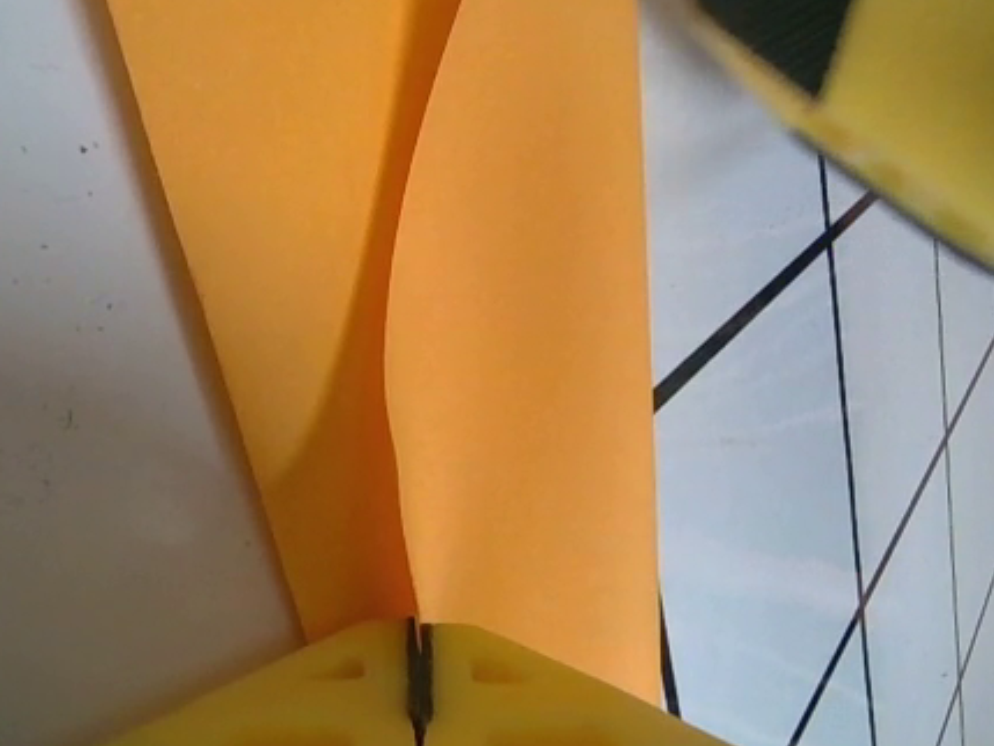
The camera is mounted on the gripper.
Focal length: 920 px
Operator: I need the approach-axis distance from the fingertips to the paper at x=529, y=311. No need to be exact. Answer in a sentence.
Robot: Counting only the direction the gripper points, the paper at x=529, y=311 is ahead of the jaw tips by 3 cm.
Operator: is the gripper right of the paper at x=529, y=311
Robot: no
